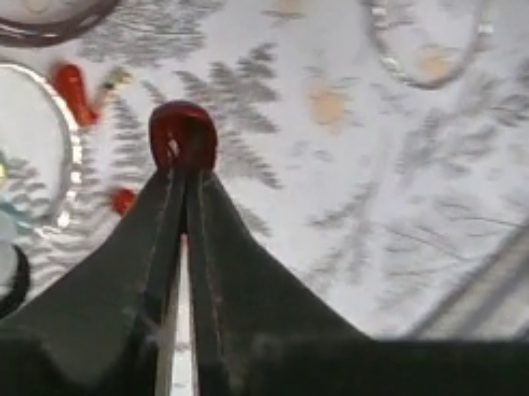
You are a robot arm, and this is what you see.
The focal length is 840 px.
Operator: What's the minimum gripper opening that fits around the small red bead at (181,132)?
Robot: 11 mm
Operator: I'd like the distance from the camera to the small red bead at (181,132).
Options: 142 mm | 289 mm | 99 mm | 202 mm
Robot: 142 mm
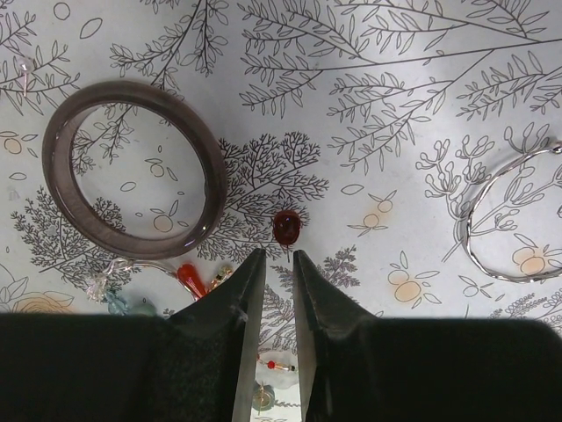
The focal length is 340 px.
Operator: What's the minimum gripper opening that fits around the red bead at (285,226)?
Options: 12 mm | 23 mm
Robot: 12 mm
Operator: I'd like the distance from the camera to the red bead at (285,226).
Options: 521 mm | 151 mm | 280 mm | 81 mm
Robot: 151 mm
